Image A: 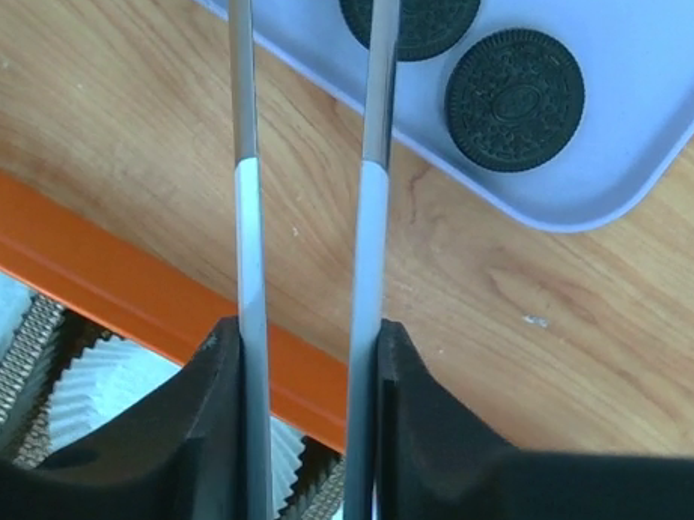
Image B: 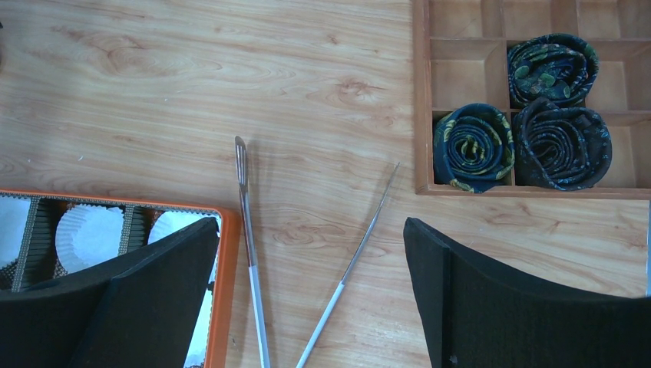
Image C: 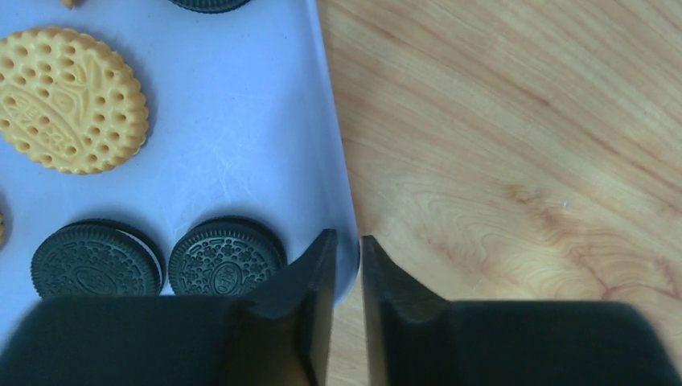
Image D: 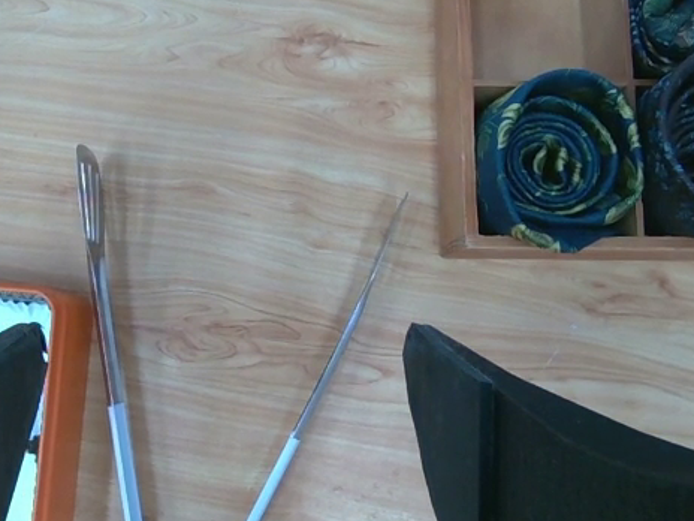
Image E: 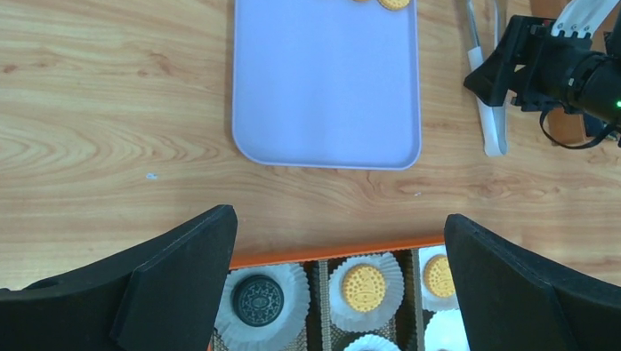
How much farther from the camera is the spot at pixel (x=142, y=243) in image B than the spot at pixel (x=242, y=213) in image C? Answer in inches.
8.8

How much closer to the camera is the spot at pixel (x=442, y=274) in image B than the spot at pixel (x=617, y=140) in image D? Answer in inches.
9.9

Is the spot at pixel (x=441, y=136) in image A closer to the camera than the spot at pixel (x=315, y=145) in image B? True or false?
True.

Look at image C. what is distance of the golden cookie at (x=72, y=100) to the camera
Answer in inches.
4.4

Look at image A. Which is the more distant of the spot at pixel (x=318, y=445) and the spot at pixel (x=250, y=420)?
spot at pixel (x=318, y=445)

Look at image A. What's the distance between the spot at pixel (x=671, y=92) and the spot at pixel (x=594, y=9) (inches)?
1.6

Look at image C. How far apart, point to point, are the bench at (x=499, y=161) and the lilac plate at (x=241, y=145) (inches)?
4.2

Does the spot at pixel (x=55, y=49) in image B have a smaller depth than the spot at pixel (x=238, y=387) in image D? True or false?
False.

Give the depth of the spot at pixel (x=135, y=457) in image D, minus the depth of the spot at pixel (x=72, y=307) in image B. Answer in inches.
11.4

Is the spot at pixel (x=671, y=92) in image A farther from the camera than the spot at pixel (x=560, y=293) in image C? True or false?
True.

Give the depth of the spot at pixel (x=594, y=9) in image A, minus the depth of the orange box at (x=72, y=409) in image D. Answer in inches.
-4.6

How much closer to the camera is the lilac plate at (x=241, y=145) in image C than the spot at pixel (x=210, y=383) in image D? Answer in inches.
9.1

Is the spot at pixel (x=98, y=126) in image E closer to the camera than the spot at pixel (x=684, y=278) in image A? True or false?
False.

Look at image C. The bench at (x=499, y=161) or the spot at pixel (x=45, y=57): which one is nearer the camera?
spot at pixel (x=45, y=57)

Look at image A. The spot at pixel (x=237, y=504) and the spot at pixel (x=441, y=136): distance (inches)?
6.0

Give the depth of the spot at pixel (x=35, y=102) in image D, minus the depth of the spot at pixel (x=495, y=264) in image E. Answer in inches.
10.8

